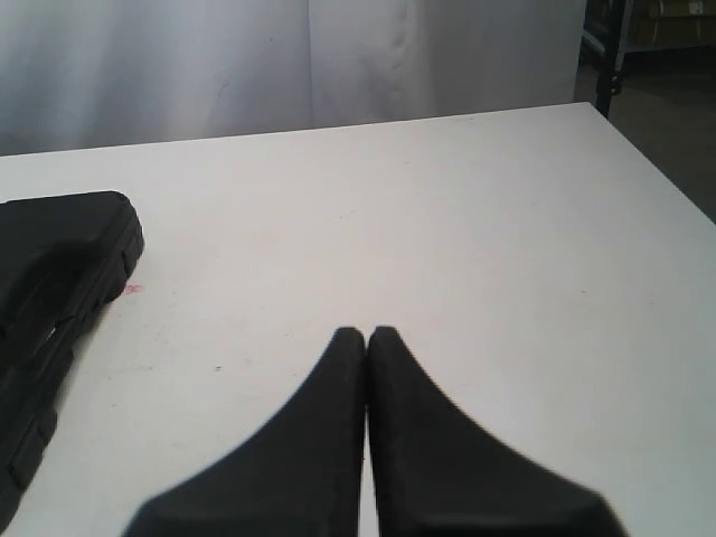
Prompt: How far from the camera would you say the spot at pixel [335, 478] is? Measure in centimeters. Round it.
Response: ~6 cm

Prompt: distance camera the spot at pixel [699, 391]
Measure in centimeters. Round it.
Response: ~32 cm

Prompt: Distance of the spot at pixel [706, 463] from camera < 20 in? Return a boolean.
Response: true

